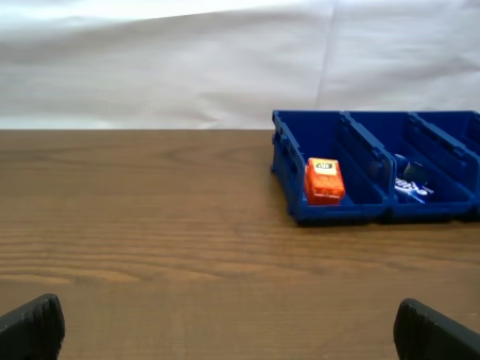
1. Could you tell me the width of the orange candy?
4.1 centimeters
